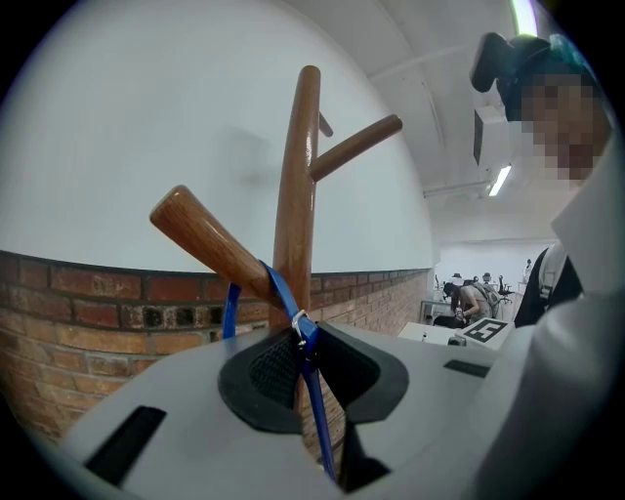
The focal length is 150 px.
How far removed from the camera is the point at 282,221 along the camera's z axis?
11.0 cm

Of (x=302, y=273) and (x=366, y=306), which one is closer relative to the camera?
(x=302, y=273)

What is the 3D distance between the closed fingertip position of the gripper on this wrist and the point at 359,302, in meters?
0.666

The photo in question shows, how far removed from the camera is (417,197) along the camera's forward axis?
4.899 feet

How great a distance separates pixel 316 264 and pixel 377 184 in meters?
0.453

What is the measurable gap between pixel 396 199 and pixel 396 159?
0.428m

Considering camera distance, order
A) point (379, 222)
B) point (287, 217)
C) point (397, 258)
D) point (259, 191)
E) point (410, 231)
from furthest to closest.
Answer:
point (410, 231)
point (397, 258)
point (379, 222)
point (259, 191)
point (287, 217)

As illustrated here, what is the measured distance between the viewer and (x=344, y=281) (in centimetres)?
60.3

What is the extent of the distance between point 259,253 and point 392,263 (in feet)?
2.031

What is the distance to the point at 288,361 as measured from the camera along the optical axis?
0.083 meters

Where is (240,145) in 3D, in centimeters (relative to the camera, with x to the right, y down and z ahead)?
(-10.3, -15.4, 17.5)

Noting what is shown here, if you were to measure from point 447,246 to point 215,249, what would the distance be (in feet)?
16.031

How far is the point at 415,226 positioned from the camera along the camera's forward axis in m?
1.178

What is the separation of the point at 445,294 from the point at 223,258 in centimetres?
486.3

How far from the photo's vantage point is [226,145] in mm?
161

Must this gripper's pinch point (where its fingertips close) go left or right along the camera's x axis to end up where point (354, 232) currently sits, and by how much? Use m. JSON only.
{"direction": "right", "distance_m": 0.106}

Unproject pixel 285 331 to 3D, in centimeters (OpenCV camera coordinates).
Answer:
(-1.7, 5.4, 9.2)

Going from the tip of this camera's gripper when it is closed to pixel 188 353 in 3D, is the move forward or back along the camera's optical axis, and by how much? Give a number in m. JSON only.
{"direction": "back", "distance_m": 0.057}

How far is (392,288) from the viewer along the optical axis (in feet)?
3.537

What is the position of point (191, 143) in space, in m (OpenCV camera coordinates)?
(-0.151, -0.138, 0.130)

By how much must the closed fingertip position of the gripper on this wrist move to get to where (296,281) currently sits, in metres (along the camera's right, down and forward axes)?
(-0.020, -0.028, 0.010)

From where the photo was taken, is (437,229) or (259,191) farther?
(437,229)

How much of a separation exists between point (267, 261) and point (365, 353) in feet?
0.584

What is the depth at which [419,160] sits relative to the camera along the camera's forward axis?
6.583 ft

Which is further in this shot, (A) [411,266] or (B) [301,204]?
(A) [411,266]

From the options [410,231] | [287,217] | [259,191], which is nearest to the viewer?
[287,217]

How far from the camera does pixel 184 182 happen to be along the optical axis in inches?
5.18
